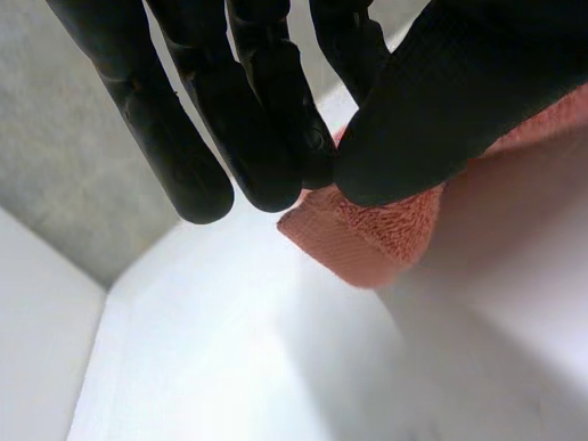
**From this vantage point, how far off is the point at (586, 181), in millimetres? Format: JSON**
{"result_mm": 206}

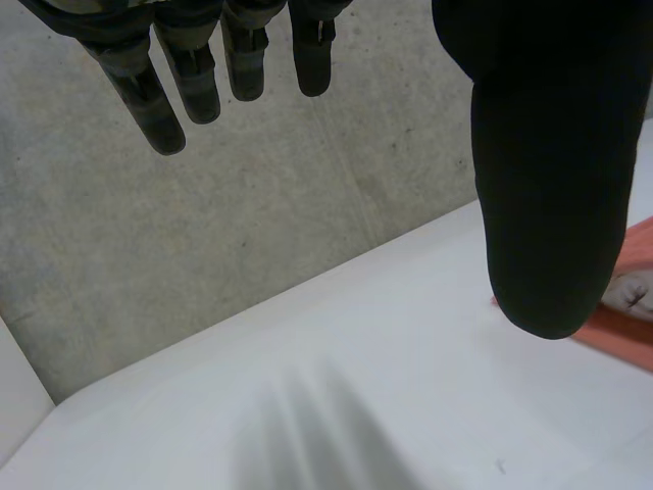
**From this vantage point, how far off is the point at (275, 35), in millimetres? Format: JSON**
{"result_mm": 638}

